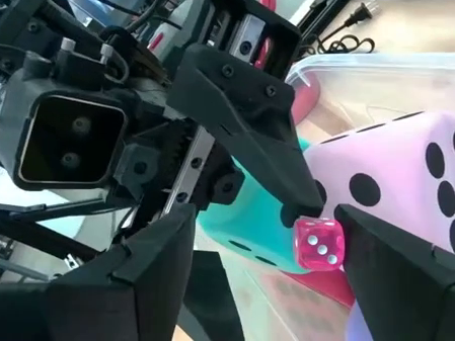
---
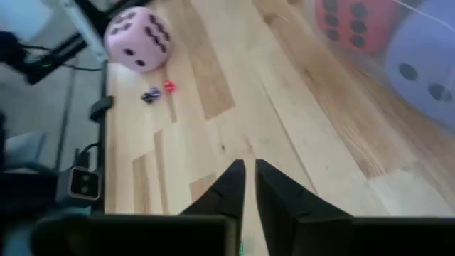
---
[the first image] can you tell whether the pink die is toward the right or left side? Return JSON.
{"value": "right"}
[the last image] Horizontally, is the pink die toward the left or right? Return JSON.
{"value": "left"}
